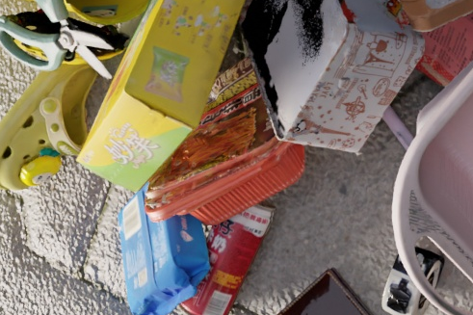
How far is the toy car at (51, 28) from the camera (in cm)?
90.6
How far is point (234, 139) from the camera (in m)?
0.810
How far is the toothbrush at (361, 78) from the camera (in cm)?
85.5
